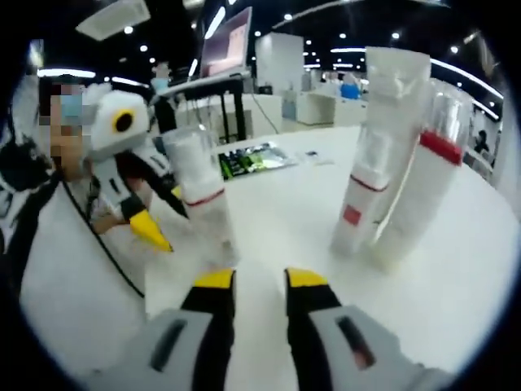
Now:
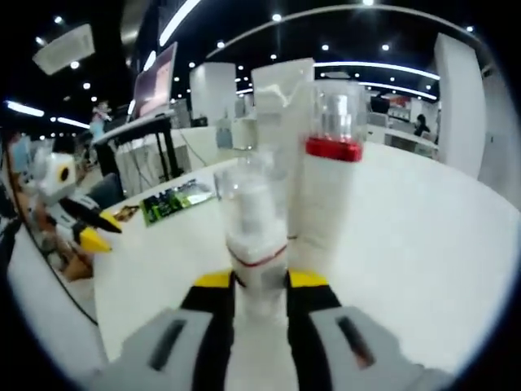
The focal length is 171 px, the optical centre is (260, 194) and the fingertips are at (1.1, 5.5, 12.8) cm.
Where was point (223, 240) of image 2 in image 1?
[300, 211]
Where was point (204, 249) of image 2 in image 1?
[276, 217]
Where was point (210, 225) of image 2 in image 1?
[285, 193]
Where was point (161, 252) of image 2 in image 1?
[231, 211]
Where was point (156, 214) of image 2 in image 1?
[227, 172]
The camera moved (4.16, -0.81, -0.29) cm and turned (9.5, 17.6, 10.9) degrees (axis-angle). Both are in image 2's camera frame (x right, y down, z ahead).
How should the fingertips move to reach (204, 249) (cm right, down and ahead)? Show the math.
Same point in image 1: (276, 217)
Lens distortion: too large to triangulate
Depth ≈ 20.5 cm
Right of the camera ≈ -7.3 cm
Down from the camera ≈ 7.2 cm
Offset = (right, down, depth) - fingertips = (-7.3, 7.2, 20.5) - (1.1, 5.5, 12.8) = (-8.4, 1.7, 7.7) cm
Between the fingers? no
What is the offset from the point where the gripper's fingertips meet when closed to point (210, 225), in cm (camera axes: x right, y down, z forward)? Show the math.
Same point in image 1: (285, 193)
Lens distortion: too large to triangulate
Depth ≈ 25.1 cm
Right of the camera ≈ -7.7 cm
Down from the camera ≈ 4.8 cm
Offset = (right, down, depth) - fingertips = (-7.7, 4.8, 25.1) - (1.1, 5.5, 12.8) = (-8.8, -0.7, 12.3) cm
Between the fingers? no
